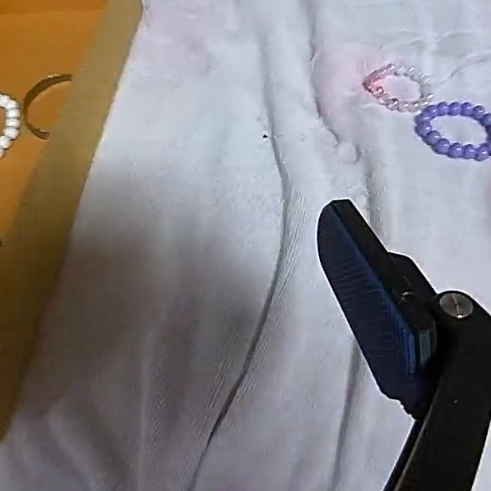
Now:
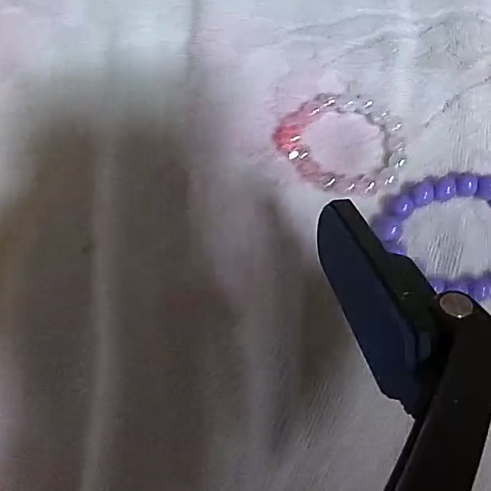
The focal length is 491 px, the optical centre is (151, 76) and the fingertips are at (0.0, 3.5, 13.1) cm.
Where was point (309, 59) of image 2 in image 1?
[378, 49]
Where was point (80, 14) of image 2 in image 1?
[236, 23]
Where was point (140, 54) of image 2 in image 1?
[282, 43]
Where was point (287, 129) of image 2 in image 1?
[369, 80]
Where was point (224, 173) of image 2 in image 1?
[338, 99]
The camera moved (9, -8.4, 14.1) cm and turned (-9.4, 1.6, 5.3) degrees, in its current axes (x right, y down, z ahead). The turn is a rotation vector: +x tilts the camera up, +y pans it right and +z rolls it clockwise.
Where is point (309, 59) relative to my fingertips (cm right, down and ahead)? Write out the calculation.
Same point in image 1: (378, 49)
Lens distortion: significant, but it mostly cancels in the depth
With the camera's turn undone = (378, 49) rotated by (9.4, -1.6, -5.3) degrees = (360, -53)
Disparity in y = -53 - 59 = -112 px
Pixels from centre = -53 - 76 = -129 px
Depth = (focal length * move down - pixels from centre * move ahead) / disparity = (491 * (-8.4) - (-129) * 14.1) / (-112) = (-4124.4 - (-1818.9)) / (-112) = -2305.5 / (-112) = 20.6 cm
Right of the camera ≈ 6.9 cm
Down from the camera ≈ -0.8 cm
Offset = (right, down, depth) - fingertips = (6.9, -0.8, 20.6) - (0.0, 3.5, 13.1) = (6.9, -4.3, 7.5) cm
If I closed now, would that point be between the fingertips? no
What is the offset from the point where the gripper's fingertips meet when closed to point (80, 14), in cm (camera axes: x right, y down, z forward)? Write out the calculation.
Same point in image 1: (236, 23)
Lens distortion: small
With the camera's turn undone = (236, 23) rotated by (9.4, -1.6, -5.3) degrees = (215, -68)
Disparity in x = 215 - 80 = 135 px
Pixels from centre = 215 - 151 = 64 px
Depth = (focal length * move right - pixels from centre * move ahead) / disparity = (491 * 9 - 64 * 14.1) / 135 = (4419 - 902.4) / 135 = 3516.6 / 135 = 26.0 cm
Right of the camera = (x - centre x) * depth / focal length = (80 - 151) * 26.0 / 491 = -3.8 cm
Down from the camera = (y - centre y) * depth / focal length = (14 - 76) * 26.0 / 491 = -3.3 cm
Offset = (right, down, depth) - fingertips = (-3.8, -3.3, 26.0) - (0.0, 3.5, 13.1) = (-3.8, -6.8, 12.9) cm
If I closed now, would that point be between the fingertips? no
